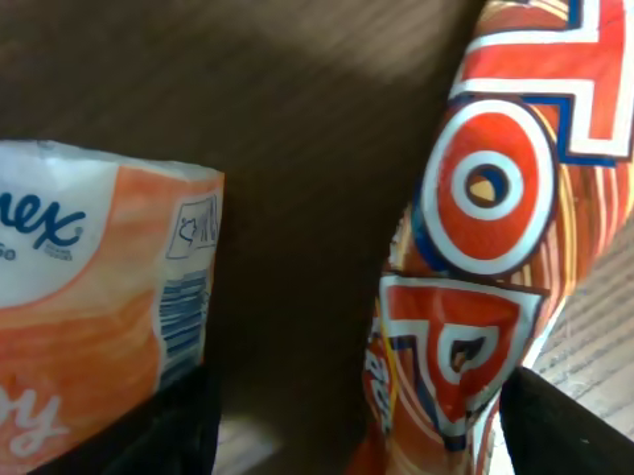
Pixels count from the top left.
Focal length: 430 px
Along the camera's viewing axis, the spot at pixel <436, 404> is 7.4 cm out.
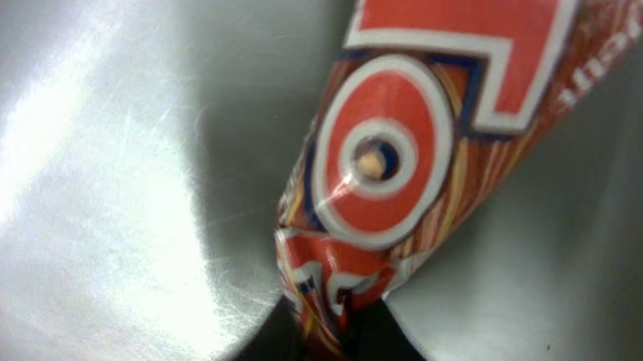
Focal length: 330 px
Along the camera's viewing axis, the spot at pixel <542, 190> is 8.7 cm out.
